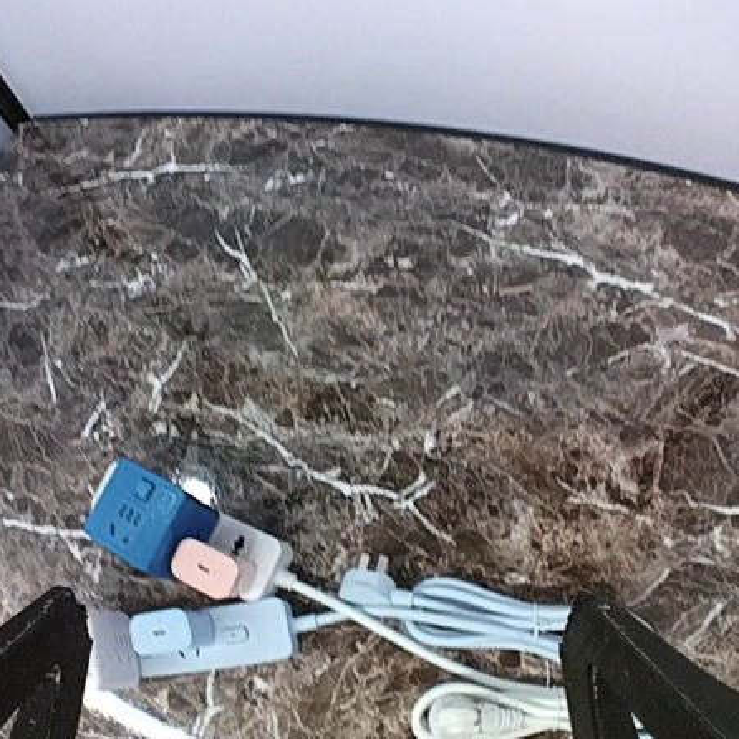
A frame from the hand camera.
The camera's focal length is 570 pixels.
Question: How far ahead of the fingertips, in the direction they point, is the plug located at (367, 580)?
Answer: approx. 18.6 cm

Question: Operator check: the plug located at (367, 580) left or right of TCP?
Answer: right

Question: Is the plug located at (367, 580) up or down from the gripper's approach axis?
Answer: down

